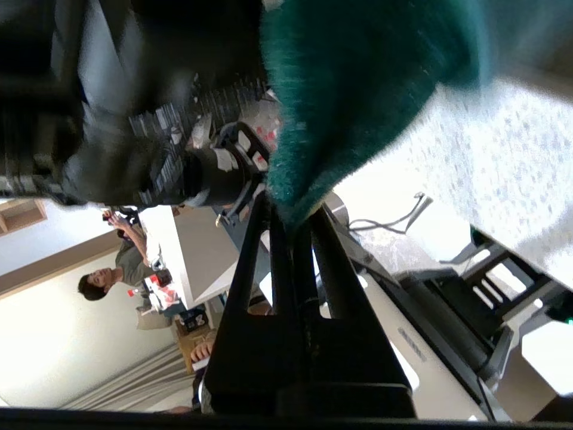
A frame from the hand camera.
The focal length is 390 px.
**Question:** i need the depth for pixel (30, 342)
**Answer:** 145.3 in

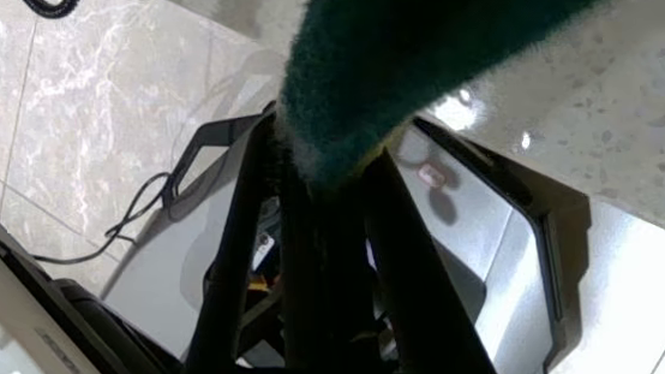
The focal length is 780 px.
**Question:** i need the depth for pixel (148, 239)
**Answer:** 42.2 in

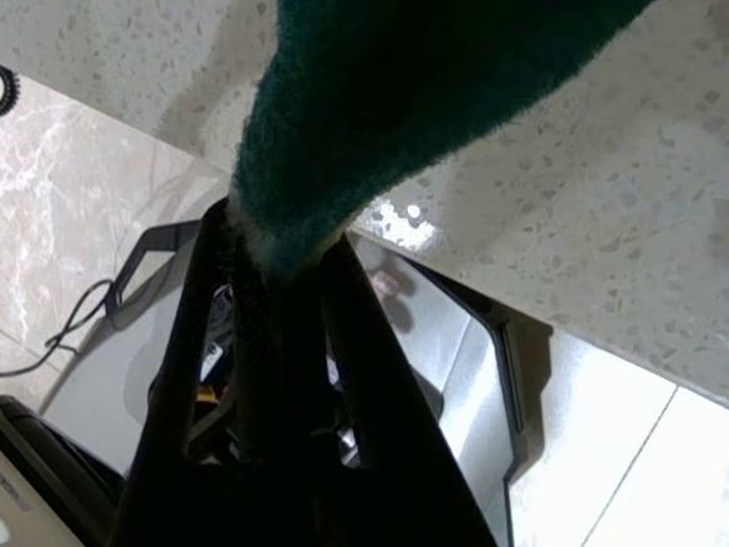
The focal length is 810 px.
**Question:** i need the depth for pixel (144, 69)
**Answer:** 11.2 in

